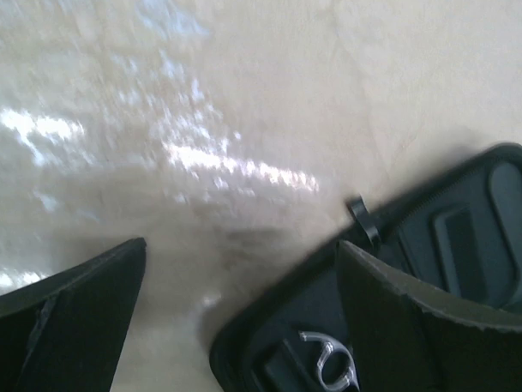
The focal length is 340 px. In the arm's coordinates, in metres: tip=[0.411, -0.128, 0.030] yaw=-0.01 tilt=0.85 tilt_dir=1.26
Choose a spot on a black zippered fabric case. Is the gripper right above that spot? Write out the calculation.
Black zippered fabric case: pixel (453, 232)
Where the gripper would land: (226, 244)
Error right in the picture ≈ 0.133 m
Error up in the picture ≈ 0.002 m
Picture right, in the arm's axes = (cos(yaw), sin(yaw)) = (cos(-0.01), sin(-0.01)) = (1.000, -0.010)
Picture up, in the arm's axes = (-sin(yaw), cos(yaw)) = (0.010, 1.000)
Move = error right · picture right + error up · picture up = 0.133 · (1.000, -0.010) + 0.002 · (0.010, 1.000) = (0.133, 0.001) m
Target = tip + move = (0.411, -0.128) + (0.133, 0.001) = (0.544, -0.127) m
Length of the move = √(0.133² + 0.001²) = 0.133 m
Lined up (within 0.02 m)? 0.133 ≥ 0.02, so no
